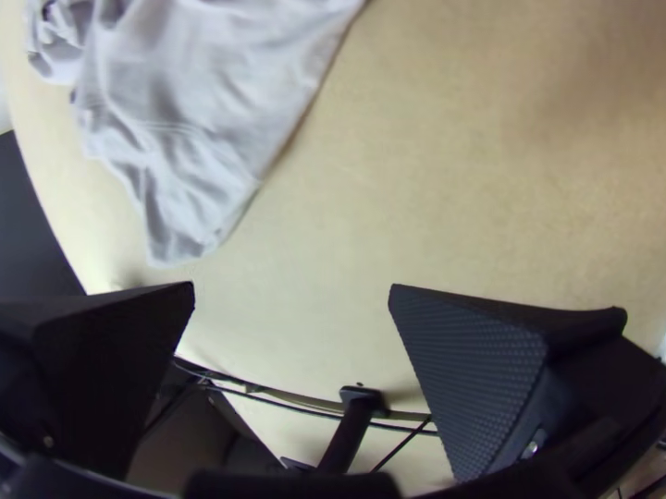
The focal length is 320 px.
Comparing point 397,124 with point 338,446, the nearer to the camera is point 397,124.
A string stretched from point 397,124 to point 361,291 would measure 117mm.
Along the camera's viewing axis, point 467,335 is 71mm out.
Of point 310,395 and point 374,188, the one sitting further away is point 310,395.
Point 31,254 appears at a camera distance of 981mm.
The Euclidean distance from point 310,395 to point 374,188 measures 262mm.
Point 361,291 sits 222mm from the camera.
